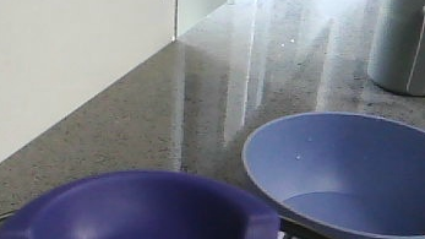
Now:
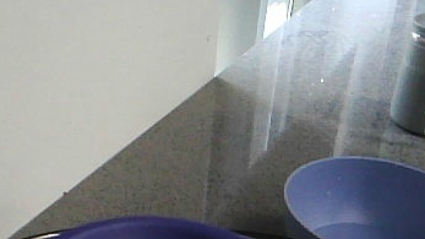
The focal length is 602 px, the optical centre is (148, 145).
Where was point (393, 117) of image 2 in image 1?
[372, 76]
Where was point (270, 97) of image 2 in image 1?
[234, 59]
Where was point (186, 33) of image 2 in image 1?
out of view
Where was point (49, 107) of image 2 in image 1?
out of view
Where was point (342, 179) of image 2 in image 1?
[314, 140]
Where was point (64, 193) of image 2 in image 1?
out of view
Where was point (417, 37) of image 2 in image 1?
out of view
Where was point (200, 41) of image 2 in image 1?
out of view
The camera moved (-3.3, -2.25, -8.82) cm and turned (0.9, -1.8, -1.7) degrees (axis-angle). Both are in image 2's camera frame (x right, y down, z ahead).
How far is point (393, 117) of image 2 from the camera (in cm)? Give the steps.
Same point in image 1: (372, 76)
Lens distortion: small
With the camera's turn undone = (372, 76) rotated by (-0.9, 1.8, 1.7) degrees = (395, 92)
Disparity in y = 92 - 117 = -25 px
Pixels from centre = 92 - 145 = -53 px
Depth = (focal length × move down - pixels from centre × move ahead) / disparity = (602 × (-2.25) - (-53) × (-8.82)) / (-25) = (-1354.5 - 467.46) / (-25) = -1821.96 / (-25) = 72.9 cm
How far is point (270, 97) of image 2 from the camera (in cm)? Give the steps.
Same point in image 1: (234, 59)
Lens distortion: small
With the camera's turn undone = (234, 59) rotated by (-0.9, 1.8, 1.7) degrees = (256, 71)
Disparity in y = 71 - 97 = -26 px
Pixels from centre = 71 - 145 = -74 px
Depth = (focal length × move down - pixels from centre × move ahead) / disparity = (602 × (-2.25) - (-74) × (-8.82)) / (-26) = (-1354.5 - 652.68) / (-26) = -2007.18 / (-26) = 77.2 cm
